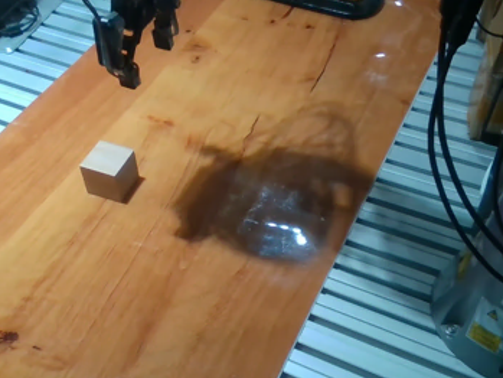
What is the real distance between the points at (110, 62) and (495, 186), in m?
0.452
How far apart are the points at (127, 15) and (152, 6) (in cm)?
4.5
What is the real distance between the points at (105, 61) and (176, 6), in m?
0.133
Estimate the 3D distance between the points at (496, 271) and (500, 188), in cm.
8.9
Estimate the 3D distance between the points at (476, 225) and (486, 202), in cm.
2.7
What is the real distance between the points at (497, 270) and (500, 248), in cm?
2.4
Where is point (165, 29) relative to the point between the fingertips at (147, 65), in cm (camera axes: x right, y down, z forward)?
2.2, -4.6, 0.1
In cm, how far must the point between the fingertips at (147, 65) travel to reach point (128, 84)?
5.4
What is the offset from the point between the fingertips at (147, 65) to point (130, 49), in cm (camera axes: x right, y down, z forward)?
-1.1, -0.4, -7.1
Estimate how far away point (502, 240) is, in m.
0.684
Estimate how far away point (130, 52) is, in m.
0.780
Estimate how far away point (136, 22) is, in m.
0.768
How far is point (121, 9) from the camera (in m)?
0.746
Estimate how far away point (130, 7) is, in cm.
75.3
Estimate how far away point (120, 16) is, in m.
0.752
